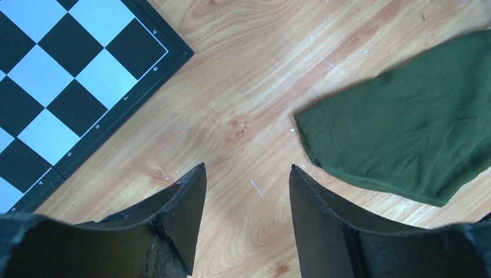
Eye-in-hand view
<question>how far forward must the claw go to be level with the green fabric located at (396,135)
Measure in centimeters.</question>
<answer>approximately 8.4 cm</answer>
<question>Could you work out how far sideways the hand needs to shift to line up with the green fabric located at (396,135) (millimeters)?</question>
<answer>right: 150 mm</answer>
